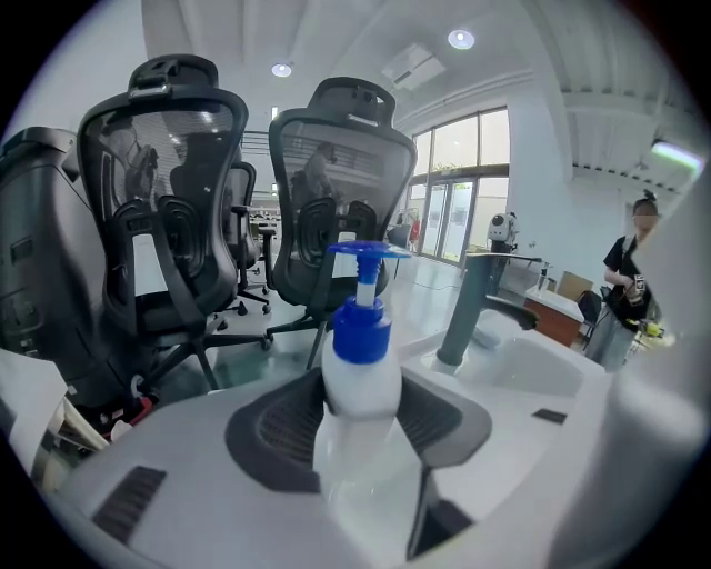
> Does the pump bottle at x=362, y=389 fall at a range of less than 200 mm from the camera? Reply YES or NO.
YES.
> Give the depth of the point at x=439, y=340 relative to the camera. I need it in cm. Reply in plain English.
From the viewpoint of this photo, the point at x=439, y=340 is 29.1 cm away.
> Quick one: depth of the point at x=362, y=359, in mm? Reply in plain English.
The depth of the point at x=362, y=359 is 83 mm.
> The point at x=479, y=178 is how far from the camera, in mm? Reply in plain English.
Relative to the camera, the point at x=479, y=178 sits at a depth of 3133 mm.
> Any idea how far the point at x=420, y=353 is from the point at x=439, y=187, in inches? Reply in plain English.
The point at x=420, y=353 and the point at x=439, y=187 are 212.2 in apart.
